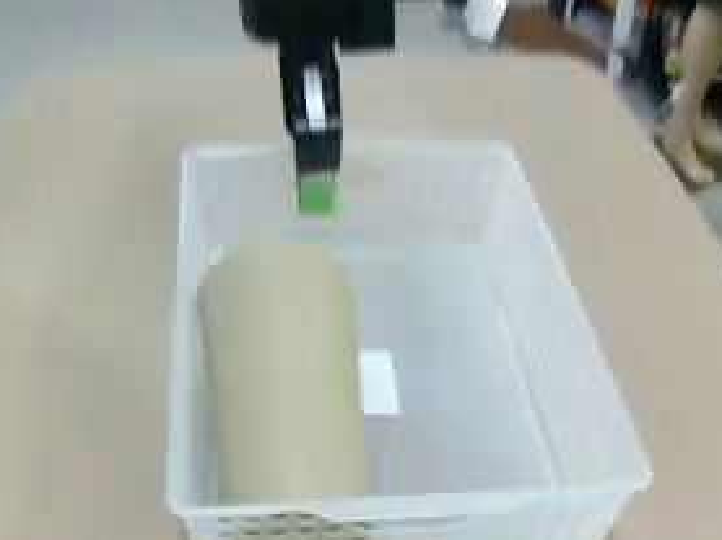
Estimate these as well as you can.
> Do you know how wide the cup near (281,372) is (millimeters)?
Around 75 mm
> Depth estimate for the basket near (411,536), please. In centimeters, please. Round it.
Around 41 cm
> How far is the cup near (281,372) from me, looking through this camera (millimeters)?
Around 440 mm
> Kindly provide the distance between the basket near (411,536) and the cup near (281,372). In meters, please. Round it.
Around 0.10 m
